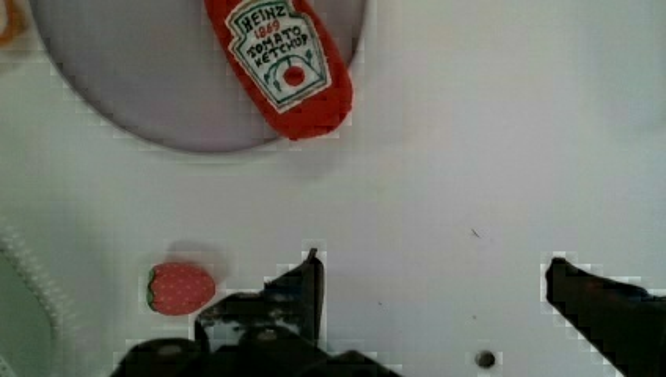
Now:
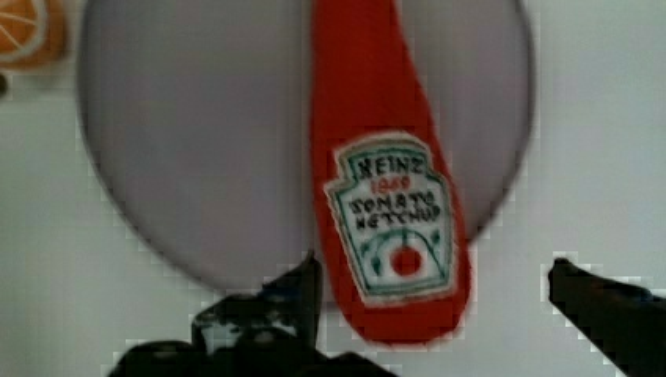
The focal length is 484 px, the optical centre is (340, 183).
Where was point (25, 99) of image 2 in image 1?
hidden
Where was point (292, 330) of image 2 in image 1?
on the gripper
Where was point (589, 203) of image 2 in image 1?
hidden
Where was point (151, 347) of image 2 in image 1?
on the gripper
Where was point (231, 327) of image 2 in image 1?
on the gripper
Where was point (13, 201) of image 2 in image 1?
out of view
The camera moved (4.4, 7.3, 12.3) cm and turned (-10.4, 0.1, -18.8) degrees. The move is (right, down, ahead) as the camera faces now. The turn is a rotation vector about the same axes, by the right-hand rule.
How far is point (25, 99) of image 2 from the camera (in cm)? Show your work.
Match in image 1: hidden, so can't triangulate
Estimated depth: about 27.1 cm
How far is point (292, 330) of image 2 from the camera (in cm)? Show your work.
Match in image 1: it moves with the camera, so can't triangulate
Estimated depth: about 10.6 cm
